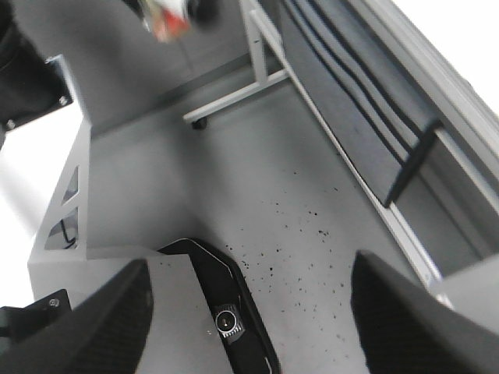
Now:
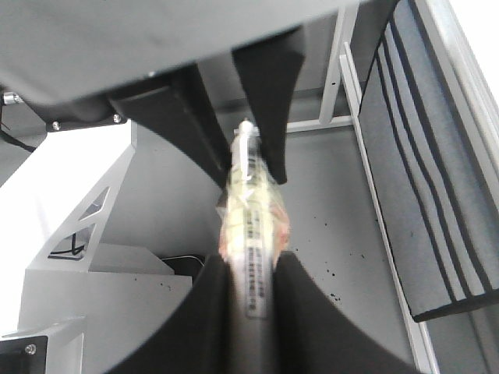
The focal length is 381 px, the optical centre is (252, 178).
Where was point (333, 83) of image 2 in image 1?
[256, 41]
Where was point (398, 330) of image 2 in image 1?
[386, 240]
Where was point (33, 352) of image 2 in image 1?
[56, 304]
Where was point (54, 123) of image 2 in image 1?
[9, 121]
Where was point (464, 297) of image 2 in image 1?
[407, 154]
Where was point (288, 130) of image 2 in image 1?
[233, 100]
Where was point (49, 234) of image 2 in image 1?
[38, 223]
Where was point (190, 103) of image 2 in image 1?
moved
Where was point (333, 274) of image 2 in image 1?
[315, 214]
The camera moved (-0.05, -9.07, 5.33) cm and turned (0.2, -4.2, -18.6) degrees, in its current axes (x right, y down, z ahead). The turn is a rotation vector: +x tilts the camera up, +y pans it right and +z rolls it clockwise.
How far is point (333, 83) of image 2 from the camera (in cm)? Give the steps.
Same point in image 1: (256, 41)
Lens distortion: small
Without the rotation = (256, 41) rotated by (-0.2, 4.2, 18.6) degrees = (327, 54)
Shift in y = 54 - 83 = -29 px
Pixels from centre = 54 - 178 = -124 px
Depth = (focal length * move down - pixels from centre * move ahead) / shift = (381 * (-9.07) - (-124) * 5.33) / (-29) = (-3455.67 - (-660.92)) / (-29) = -2794.75 / (-29) = 96.4 cm
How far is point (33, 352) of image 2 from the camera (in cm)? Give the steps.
Same point in image 1: (56, 304)
Lens distortion: small
Without the rotation = (56, 304) rotated by (-0.2, 4.2, 18.6) degrees = (61, 239)
Shift in y = 239 - 352 = -113 px
Pixels from centre = 239 - 178 = 61 px
Depth = (focal length * move down - pixels from centre * move ahead) / shift = (381 * (-9.07) - 61 * 5.33) / (-113) = (-3455.67 - 325.13) / (-113) = -3780.8 / (-113) = 33.5 cm
